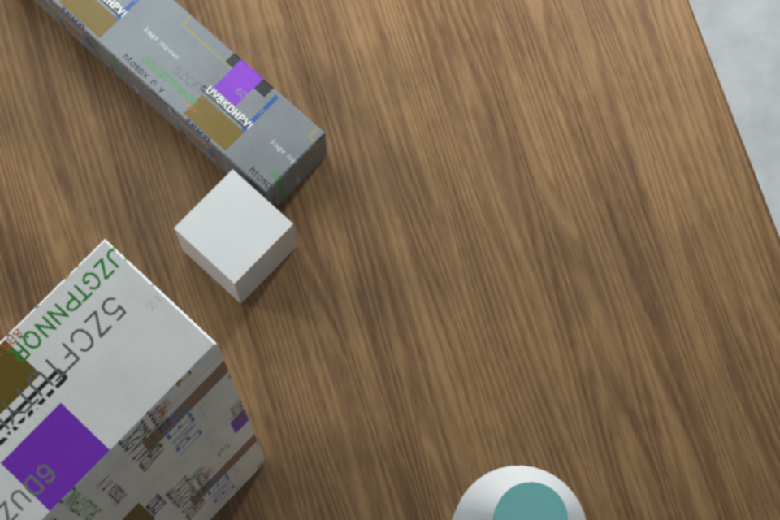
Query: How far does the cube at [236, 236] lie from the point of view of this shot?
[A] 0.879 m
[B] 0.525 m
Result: [A]
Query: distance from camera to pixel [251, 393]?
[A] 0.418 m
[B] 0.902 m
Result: [B]
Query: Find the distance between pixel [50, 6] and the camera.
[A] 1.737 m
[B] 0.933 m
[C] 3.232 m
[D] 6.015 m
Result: [B]
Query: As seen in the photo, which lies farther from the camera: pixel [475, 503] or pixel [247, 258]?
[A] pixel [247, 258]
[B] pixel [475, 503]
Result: [A]
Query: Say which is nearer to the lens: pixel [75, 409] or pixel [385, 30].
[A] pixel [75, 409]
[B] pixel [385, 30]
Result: [A]
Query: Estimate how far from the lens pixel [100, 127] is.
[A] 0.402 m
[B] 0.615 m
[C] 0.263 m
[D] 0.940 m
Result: [D]
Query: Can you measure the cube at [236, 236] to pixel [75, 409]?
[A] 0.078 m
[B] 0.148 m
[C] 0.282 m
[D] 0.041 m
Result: [C]
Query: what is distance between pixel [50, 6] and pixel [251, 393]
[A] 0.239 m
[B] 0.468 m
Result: [A]
